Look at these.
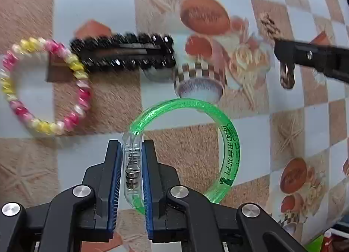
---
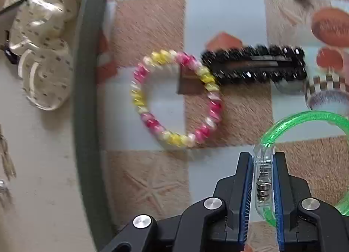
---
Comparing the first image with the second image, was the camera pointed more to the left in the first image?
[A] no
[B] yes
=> A
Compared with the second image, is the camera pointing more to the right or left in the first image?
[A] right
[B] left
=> A
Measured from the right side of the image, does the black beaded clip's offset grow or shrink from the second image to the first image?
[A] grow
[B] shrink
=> A
